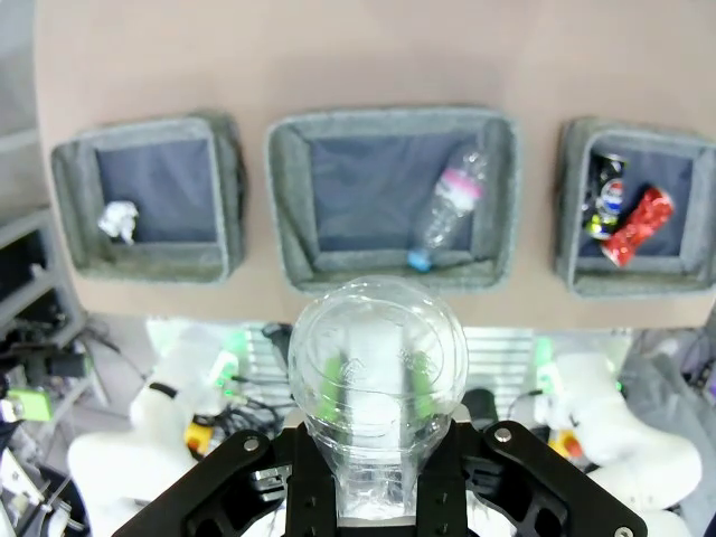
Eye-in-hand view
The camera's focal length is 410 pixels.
the spot at pixel (367, 46) z-depth (meters):
0.45
the spot at pixel (401, 220) distance to camera (meters):
0.54
the spot at pixel (507, 430) vs the spot at pixel (668, 284) closest:
spot at pixel (507, 430)
distance from the spot at pixel (41, 328) to the spot at pixel (668, 284) (meters):
2.30
distance to the spot at pixel (41, 328) minus distance to the spot at pixel (647, 87) (meters):
1.16
the spot at pixel (367, 46) distance from the spot at pixel (647, 87) (meters):
0.39
the spot at pixel (411, 162) z distance from camera (meters):
0.51
